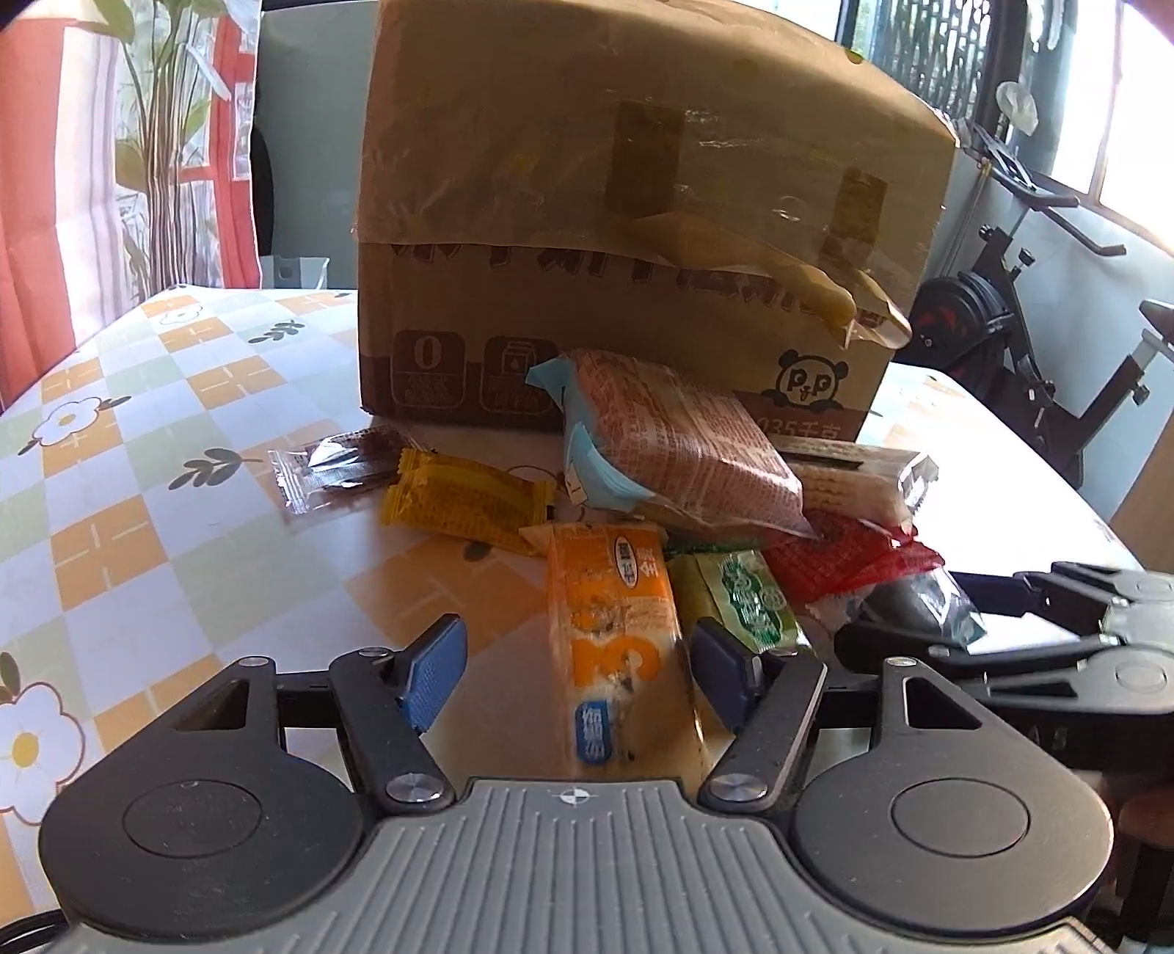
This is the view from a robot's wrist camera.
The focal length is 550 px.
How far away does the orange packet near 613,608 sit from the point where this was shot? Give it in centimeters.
It's roughly 16.0 centimeters from the lens.
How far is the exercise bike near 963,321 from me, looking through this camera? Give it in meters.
It's 1.277 meters away.
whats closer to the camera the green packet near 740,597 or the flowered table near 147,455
I'd say the green packet.
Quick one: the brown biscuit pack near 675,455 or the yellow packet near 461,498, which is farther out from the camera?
The yellow packet, it's more distant.
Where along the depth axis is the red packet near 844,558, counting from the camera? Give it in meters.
The depth is 0.203 meters.
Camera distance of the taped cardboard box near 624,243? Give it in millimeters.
Roughly 222 millimeters from the viewpoint.
